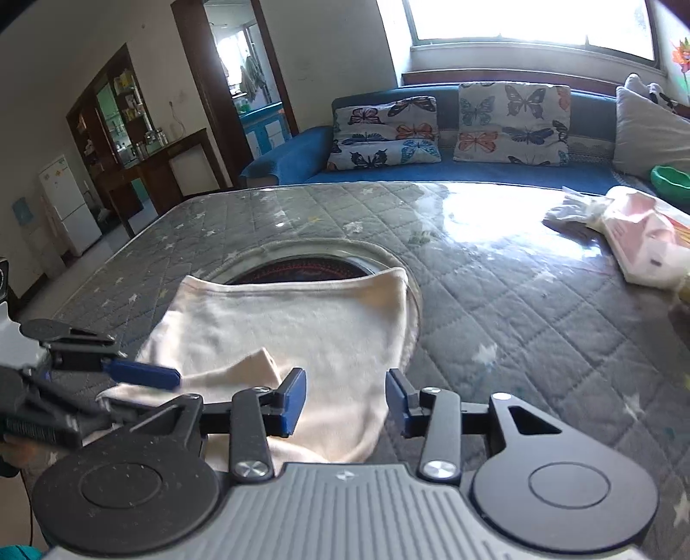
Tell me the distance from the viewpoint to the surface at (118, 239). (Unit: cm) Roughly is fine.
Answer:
About 329 cm.
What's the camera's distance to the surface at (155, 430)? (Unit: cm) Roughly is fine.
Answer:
Estimated at 7 cm.
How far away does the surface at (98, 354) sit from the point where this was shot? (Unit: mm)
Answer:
177 mm, roughly.
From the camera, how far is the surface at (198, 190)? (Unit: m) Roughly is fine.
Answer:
It's roughly 2.85 m from the lens.
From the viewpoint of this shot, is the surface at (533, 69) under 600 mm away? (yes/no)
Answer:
No
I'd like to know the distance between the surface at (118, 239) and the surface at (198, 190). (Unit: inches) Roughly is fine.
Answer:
That's roughly 60 in.
